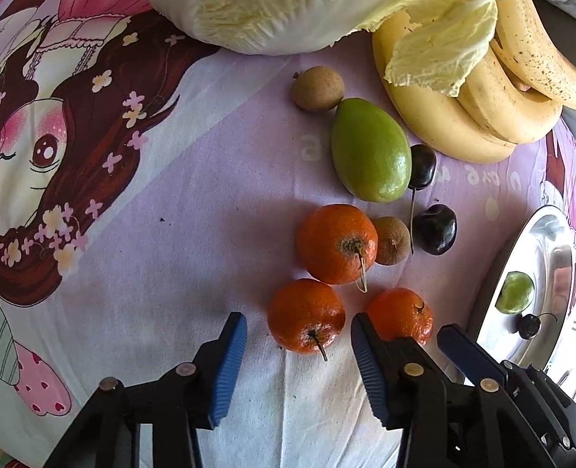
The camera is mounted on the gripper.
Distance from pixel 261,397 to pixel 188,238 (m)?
about 0.096 metres

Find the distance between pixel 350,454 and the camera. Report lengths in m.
about 0.147 metres

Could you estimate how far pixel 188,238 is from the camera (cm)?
about 12.5 centimetres

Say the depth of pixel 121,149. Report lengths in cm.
about 11.3 centimetres

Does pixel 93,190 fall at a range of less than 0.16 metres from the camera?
yep

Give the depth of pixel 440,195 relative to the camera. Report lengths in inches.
about 6.4 inches

